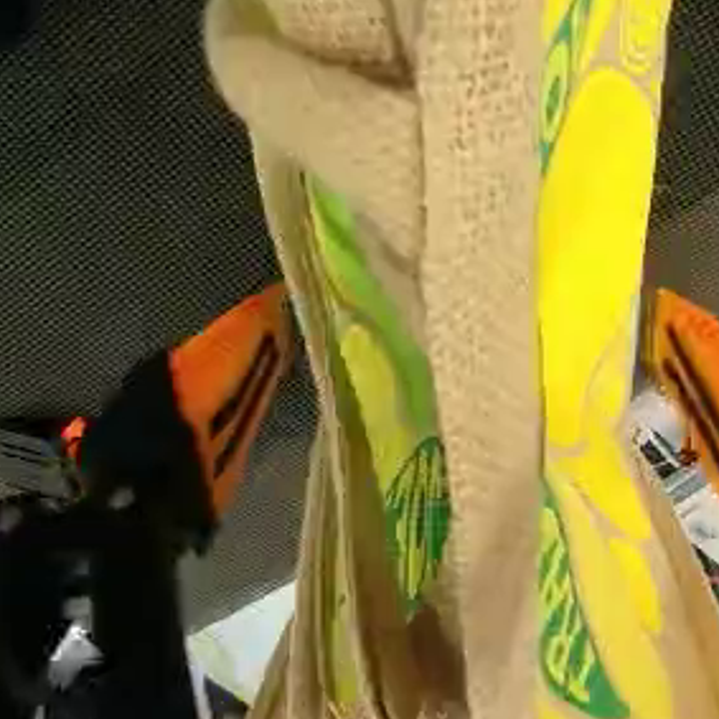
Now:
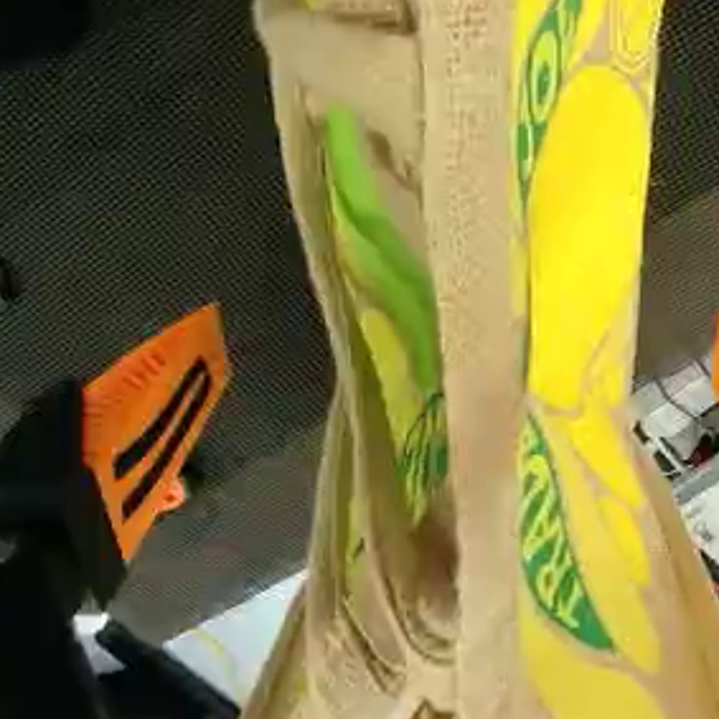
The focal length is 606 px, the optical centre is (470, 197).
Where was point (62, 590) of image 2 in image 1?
on the gripper
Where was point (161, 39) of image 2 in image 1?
[117, 32]
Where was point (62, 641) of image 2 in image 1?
on the gripper
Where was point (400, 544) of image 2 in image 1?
[394, 647]
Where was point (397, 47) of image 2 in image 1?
[387, 101]
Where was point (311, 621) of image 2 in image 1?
out of view
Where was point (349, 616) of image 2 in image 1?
out of view
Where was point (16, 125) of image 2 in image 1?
out of view
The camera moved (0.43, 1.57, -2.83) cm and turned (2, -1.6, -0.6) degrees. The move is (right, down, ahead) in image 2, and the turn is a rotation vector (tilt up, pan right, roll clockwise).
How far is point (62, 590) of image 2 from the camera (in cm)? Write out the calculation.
In image 1: it moves with the camera, so can't triangulate
Depth by eye ~ 10.3 cm
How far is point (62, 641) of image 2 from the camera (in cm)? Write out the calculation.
In image 1: it moves with the camera, so can't triangulate
Depth by eye ~ 9.1 cm
